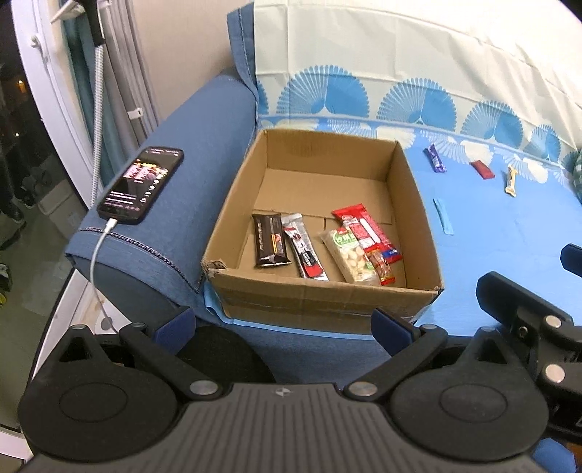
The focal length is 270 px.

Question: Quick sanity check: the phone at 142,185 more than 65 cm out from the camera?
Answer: no

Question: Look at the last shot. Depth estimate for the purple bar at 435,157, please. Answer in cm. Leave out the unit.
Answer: 60.8

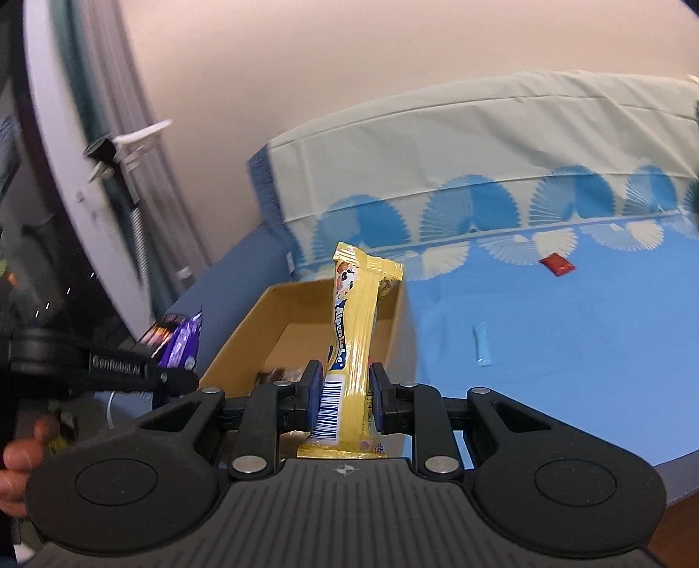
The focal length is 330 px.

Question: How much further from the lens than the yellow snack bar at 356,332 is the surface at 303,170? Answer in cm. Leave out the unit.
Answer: 69.0

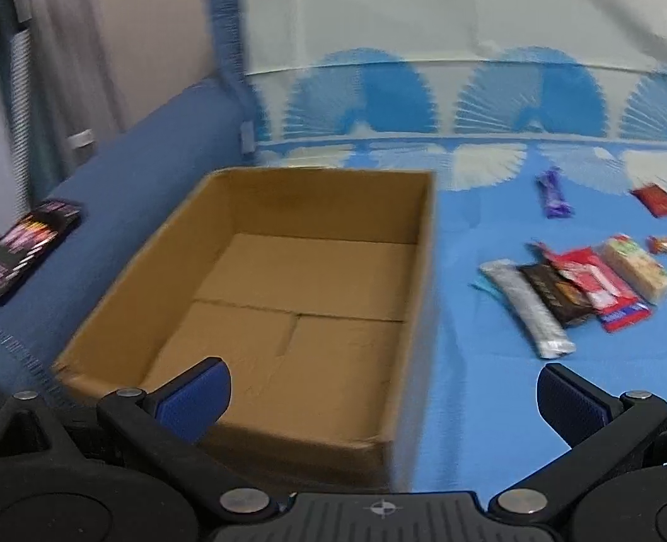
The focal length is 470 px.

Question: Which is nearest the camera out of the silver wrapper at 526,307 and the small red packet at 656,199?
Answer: silver wrapper

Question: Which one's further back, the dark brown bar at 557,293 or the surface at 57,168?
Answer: surface at 57,168

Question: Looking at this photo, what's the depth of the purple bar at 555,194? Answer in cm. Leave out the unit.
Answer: 60.2

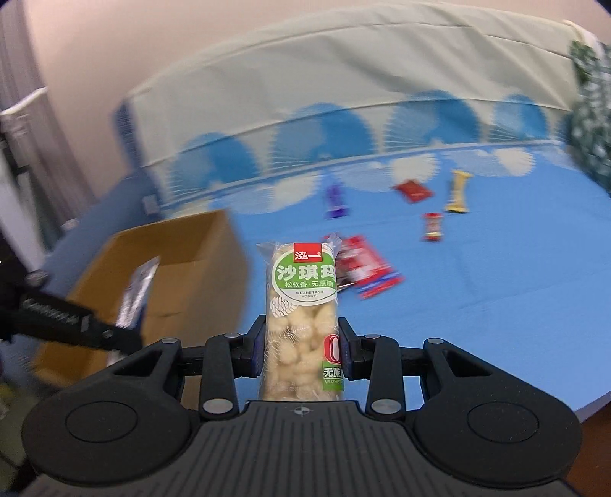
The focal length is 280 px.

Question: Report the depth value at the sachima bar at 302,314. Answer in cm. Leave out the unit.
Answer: 13.1

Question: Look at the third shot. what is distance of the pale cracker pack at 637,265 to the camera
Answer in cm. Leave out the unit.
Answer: 46.5

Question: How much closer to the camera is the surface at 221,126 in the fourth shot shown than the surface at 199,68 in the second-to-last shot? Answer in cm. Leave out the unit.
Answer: 34.5

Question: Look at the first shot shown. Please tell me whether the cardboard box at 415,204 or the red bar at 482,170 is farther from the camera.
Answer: red bar

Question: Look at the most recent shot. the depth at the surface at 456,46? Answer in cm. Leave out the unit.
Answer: 49.0

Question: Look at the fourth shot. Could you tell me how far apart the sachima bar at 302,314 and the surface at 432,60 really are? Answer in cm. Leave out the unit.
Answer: 70.3

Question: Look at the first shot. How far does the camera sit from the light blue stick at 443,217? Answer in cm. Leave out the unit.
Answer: 50.3

